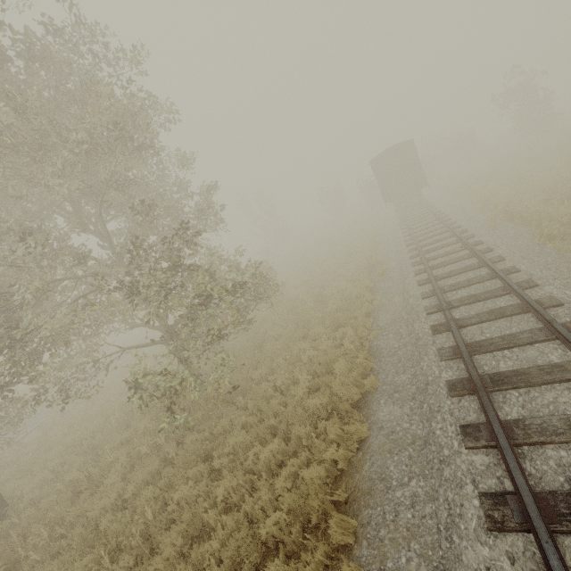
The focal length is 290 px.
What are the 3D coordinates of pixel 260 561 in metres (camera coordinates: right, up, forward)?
(-0.42, -4.52, 4.68)

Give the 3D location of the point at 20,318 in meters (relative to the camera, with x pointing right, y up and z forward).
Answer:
(-7.85, -0.97, 8.48)

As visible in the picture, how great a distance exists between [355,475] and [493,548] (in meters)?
2.28

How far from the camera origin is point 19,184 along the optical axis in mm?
7426

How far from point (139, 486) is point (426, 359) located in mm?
8089

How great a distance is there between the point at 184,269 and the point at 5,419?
34.6ft

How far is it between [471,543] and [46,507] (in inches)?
438

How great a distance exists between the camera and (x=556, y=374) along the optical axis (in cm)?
445

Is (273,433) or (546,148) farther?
(546,148)

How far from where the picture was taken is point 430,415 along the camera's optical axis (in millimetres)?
4953

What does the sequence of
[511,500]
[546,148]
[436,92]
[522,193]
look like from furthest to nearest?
[436,92]
[546,148]
[522,193]
[511,500]

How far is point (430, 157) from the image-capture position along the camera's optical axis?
30.9 m

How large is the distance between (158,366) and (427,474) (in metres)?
14.8

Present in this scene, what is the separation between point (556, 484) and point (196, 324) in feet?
24.2

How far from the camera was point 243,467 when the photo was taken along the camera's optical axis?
21.2ft

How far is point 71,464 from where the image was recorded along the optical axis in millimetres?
10219

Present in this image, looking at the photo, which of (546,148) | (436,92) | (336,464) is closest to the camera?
(336,464)

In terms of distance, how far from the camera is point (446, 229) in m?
13.6

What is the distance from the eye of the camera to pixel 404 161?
22.1 meters

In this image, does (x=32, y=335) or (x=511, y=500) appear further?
(x=32, y=335)

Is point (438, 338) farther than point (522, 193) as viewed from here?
No

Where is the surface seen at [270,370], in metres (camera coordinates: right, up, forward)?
(-0.51, -2.95, 9.89)

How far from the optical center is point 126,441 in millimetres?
9852
